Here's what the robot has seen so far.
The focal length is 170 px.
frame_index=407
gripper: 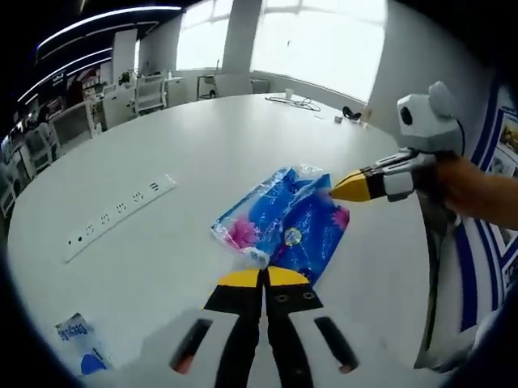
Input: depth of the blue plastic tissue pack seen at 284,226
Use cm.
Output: about 14.2 cm
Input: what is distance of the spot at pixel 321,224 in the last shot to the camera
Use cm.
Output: about 15.6 cm
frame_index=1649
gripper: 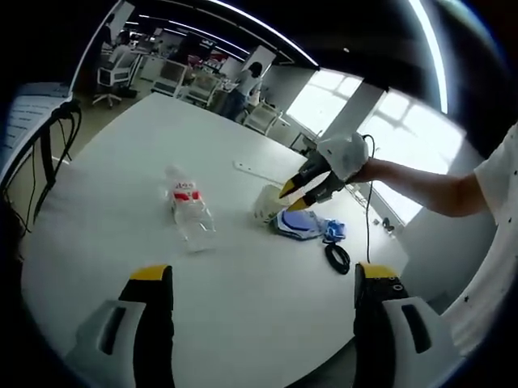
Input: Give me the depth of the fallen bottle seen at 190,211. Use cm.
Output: about 24.2 cm
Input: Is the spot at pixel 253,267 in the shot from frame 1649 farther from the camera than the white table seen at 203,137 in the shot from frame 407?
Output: nope
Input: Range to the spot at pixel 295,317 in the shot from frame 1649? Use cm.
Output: about 23.8 cm
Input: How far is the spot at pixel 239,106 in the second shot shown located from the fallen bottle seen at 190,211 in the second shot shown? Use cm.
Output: about 296.1 cm
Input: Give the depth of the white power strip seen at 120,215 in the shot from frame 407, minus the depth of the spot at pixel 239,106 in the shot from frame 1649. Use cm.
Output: -251.9 cm
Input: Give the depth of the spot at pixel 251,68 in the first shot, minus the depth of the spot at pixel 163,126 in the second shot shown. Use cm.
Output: 157.2 cm
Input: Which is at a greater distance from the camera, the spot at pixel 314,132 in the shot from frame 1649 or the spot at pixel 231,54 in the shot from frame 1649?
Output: the spot at pixel 231,54 in the shot from frame 1649
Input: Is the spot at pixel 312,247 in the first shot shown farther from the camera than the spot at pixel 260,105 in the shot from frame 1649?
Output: nope
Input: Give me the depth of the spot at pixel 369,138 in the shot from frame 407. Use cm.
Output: about 82.5 cm
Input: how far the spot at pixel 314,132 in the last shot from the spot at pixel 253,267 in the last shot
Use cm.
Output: about 368.0 cm
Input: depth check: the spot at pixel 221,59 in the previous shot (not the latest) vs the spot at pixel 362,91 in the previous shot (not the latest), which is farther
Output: the spot at pixel 221,59 in the previous shot (not the latest)
